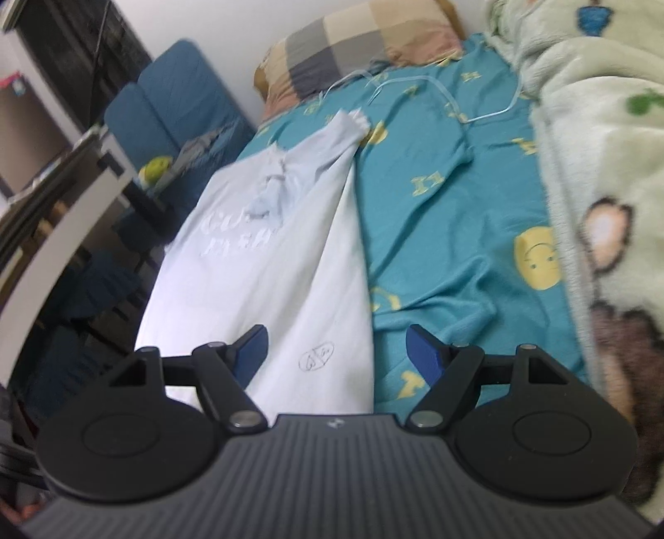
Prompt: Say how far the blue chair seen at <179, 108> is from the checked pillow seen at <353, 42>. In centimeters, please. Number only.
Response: 90.7

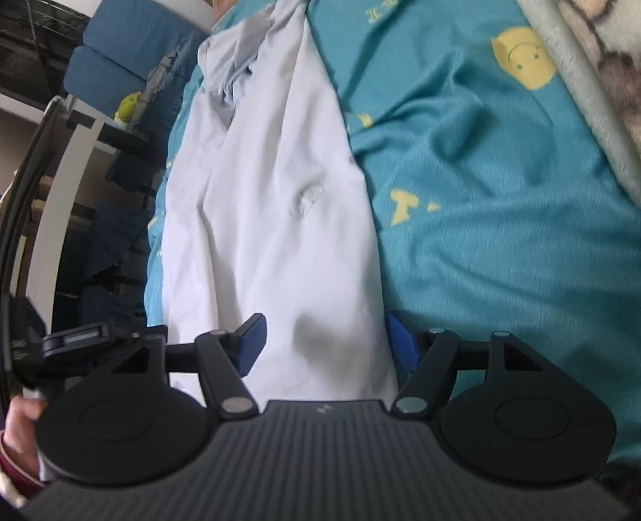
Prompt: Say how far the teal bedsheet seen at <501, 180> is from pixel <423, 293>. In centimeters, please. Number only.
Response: 8.0

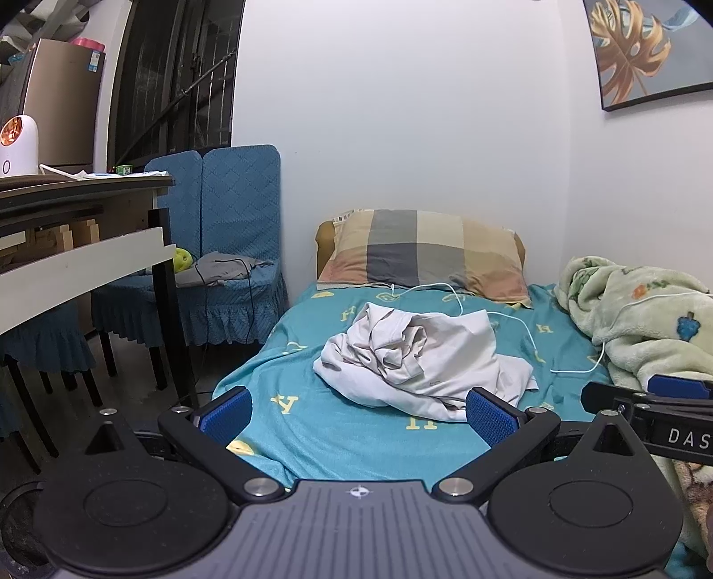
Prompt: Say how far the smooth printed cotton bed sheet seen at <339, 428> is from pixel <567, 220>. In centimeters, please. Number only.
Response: 145.6

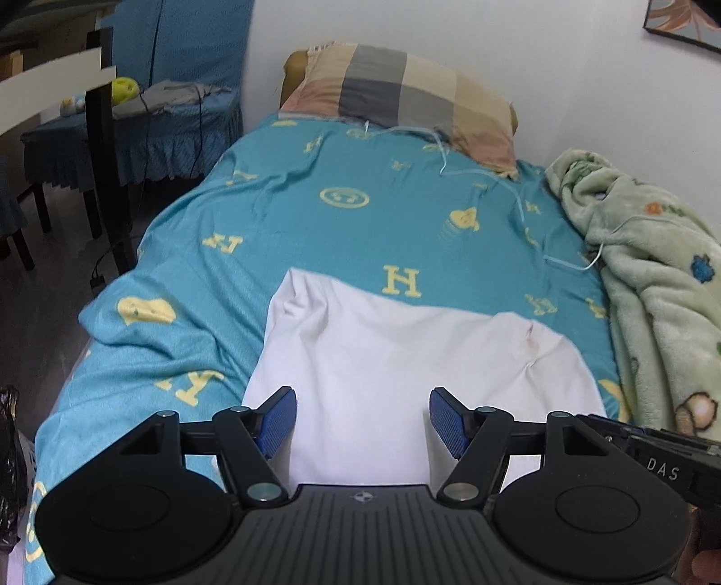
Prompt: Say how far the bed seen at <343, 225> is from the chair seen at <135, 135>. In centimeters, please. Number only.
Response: 78.7

